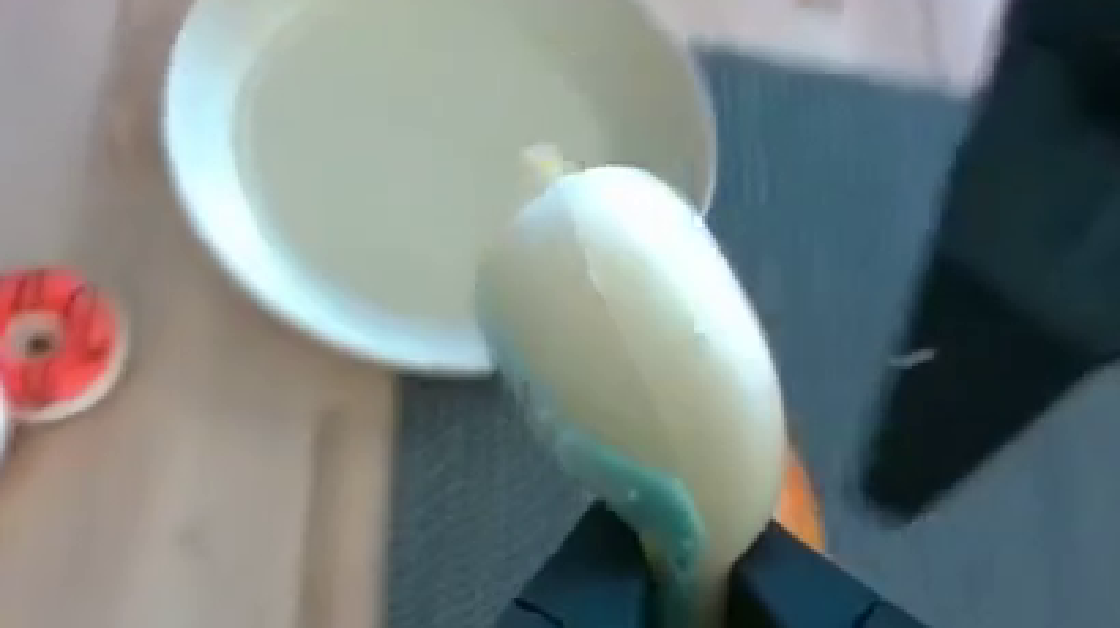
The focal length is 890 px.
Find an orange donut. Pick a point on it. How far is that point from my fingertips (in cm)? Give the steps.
Where the fingertips would meet: at (688, 544), depth ≈ 10.9 cm
Orange donut: at (39, 320), depth ≈ 27.3 cm
Ahead = object depth - fingertip depth = 27.3 - 10.9 = 16.4 cm
Right of the fingertips ≈ -18.5 cm
Down from the fingertips ≈ -4.1 cm
Straight-line distance = √(ahead² + right² + down²) = √(16.4² + (-18.5)² + (-4.1)²) = 25.1 cm
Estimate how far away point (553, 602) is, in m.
0.074
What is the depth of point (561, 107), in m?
0.352
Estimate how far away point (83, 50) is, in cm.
32.2
